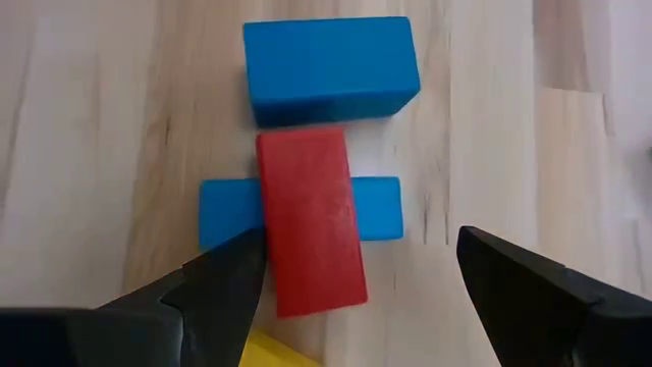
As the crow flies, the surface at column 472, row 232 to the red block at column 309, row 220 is 5.0 cm.
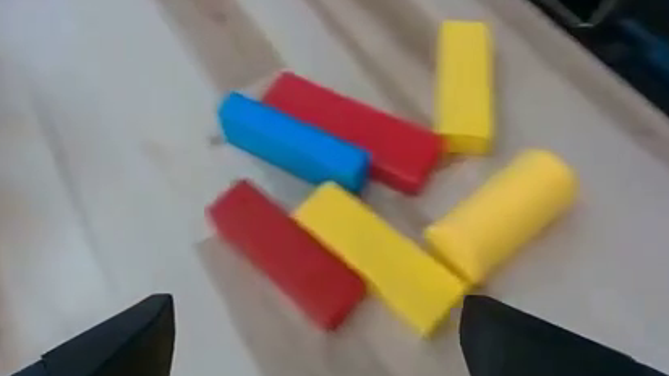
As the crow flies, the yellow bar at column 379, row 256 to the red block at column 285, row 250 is 3.9 cm.
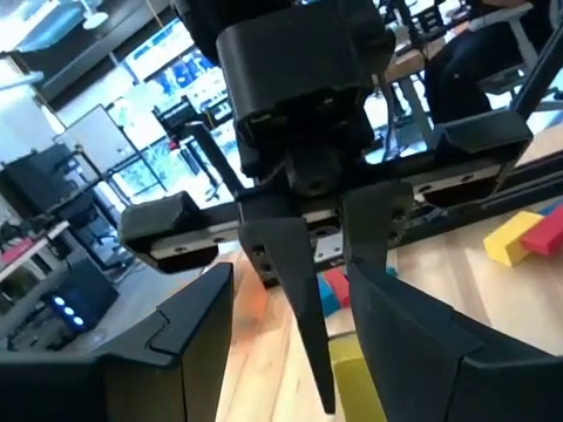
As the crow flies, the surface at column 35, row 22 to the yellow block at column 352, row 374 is 529.9 cm.
